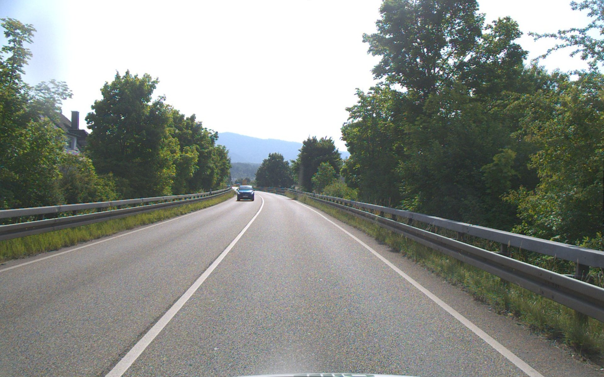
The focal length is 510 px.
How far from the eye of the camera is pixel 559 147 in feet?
23.4

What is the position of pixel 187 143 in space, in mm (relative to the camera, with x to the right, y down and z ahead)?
(-11095, -3685, 47022)

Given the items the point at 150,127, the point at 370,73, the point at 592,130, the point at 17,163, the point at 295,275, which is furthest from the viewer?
the point at 150,127

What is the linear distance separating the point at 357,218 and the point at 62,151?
10.7m

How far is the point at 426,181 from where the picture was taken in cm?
1469

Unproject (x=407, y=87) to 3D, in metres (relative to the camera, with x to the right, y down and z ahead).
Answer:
(4.06, -3.76, 20.44)

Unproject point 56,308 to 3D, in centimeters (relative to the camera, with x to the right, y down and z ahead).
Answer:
(-339, 159, 688)

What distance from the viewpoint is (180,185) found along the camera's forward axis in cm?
3969

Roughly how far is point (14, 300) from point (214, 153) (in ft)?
180

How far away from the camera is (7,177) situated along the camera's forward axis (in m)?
13.0

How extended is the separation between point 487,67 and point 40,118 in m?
15.7

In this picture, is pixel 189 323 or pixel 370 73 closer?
pixel 189 323

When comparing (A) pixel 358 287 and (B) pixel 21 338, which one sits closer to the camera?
(B) pixel 21 338

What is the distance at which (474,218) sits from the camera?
12.7 metres

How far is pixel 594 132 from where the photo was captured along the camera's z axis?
24.8 ft

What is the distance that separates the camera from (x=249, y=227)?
20.2m

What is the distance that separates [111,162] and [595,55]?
76.5ft

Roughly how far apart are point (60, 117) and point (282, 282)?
11074mm

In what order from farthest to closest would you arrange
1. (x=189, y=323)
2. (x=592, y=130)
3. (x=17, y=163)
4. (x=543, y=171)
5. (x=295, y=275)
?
(x=17, y=163) > (x=295, y=275) > (x=543, y=171) > (x=592, y=130) > (x=189, y=323)

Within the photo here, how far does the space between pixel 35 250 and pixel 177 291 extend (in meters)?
5.10

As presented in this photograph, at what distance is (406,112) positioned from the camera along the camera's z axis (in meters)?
20.3

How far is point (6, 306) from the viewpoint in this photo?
7411 millimetres

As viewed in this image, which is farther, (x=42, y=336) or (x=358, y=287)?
(x=358, y=287)
